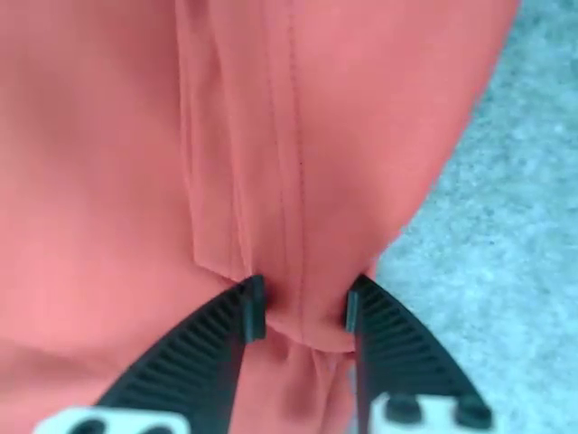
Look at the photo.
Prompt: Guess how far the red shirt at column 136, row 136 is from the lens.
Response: 0.126 m

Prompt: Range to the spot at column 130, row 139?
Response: 0.127 m

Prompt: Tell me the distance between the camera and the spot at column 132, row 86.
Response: 0.122 m

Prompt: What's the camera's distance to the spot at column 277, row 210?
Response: 0.123 m

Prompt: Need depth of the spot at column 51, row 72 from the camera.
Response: 0.121 m

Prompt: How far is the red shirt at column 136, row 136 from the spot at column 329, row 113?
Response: 0.060 m

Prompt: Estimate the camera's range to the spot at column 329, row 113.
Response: 0.114 m

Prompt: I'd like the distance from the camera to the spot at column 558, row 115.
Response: 0.116 m

